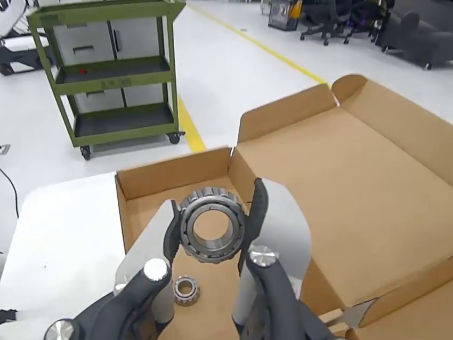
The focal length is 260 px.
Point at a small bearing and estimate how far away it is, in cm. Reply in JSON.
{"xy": [186, 291], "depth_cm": 34.1}
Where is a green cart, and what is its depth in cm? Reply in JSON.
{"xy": [114, 63], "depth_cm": 145.8}
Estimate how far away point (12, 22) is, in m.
2.435
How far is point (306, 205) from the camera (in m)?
0.337
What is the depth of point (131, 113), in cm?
164.1
